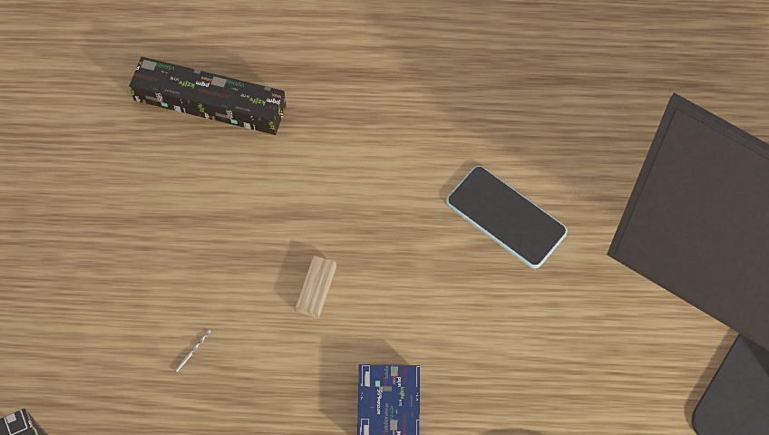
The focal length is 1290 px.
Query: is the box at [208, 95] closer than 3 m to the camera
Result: yes
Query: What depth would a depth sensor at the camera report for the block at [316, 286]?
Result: It's 1.54 m away.
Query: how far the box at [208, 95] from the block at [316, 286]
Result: Roughly 0.29 m in a straight line.
